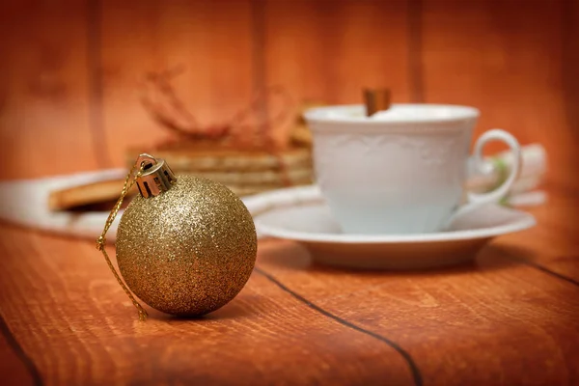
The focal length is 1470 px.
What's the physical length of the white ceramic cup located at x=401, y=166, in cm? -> 10.5 centimeters
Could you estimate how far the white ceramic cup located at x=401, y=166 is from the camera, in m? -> 0.744 meters
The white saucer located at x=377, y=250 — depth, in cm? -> 73.0 centimeters
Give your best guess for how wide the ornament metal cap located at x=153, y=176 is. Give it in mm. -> 15 millimeters
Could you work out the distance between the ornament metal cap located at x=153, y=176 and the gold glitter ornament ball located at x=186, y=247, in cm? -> 3.5 centimeters
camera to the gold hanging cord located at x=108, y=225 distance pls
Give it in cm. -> 65.6 centimeters
